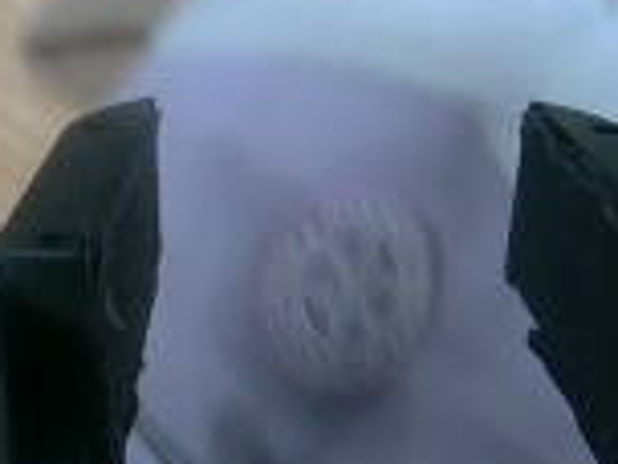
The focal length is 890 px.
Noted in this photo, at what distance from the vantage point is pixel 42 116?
180mm

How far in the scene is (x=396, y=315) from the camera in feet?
0.37

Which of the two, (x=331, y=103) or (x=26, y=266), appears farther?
(x=331, y=103)

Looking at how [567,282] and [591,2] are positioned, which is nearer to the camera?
[567,282]

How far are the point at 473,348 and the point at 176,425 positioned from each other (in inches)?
1.51

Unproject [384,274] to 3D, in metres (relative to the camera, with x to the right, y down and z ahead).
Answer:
(0.009, 0.005, 0.114)

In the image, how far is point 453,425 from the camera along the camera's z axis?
0.11 meters

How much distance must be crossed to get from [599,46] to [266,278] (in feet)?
0.20

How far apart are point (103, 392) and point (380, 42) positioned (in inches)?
2.83

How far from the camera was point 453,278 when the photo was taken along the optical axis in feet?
0.38

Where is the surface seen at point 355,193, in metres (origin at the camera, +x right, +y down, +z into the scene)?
(0.006, -0.005, 0.116)

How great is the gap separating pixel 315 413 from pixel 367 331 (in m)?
0.01

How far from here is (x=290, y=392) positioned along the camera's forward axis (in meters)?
0.11

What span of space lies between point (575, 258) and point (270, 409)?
47mm

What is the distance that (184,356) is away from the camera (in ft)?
0.38

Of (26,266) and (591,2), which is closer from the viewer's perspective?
(26,266)

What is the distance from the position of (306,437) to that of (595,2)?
0.08 meters

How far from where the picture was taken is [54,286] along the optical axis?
6.7cm

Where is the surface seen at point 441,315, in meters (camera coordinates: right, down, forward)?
(0.016, 0.010, 0.114)

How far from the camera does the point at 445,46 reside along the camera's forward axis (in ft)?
0.41

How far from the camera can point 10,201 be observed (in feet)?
0.57
